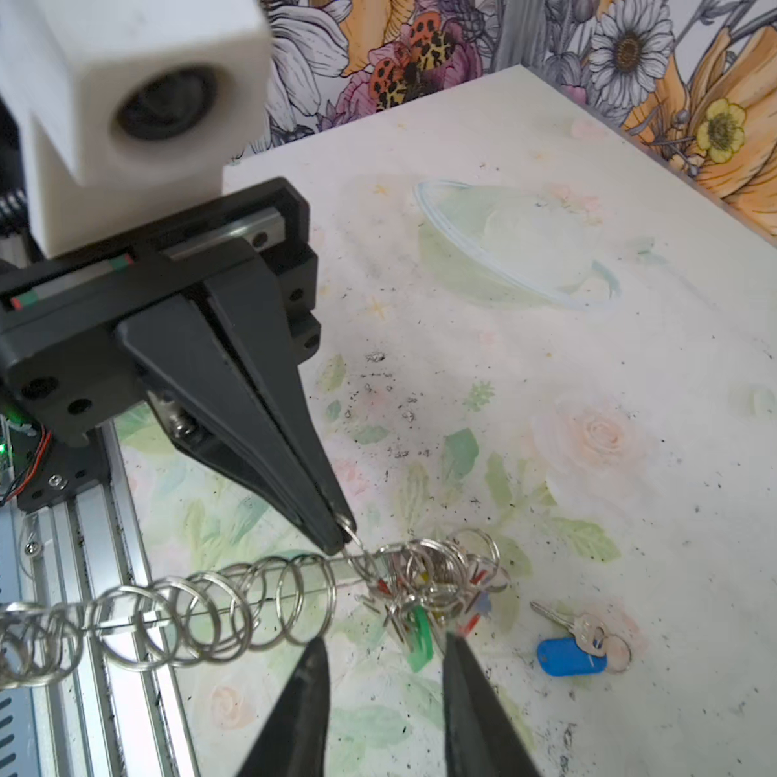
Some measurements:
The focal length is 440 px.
**Question:** In this image, should the gripper shift left or right to narrow the gap between itself and the silver key at (588, 629)?
**Answer:** Right.

**Question:** Should the gripper translate right or left in the image frame to decrease separation from the blue-tagged key at (563, 659)?
**Answer:** Right.

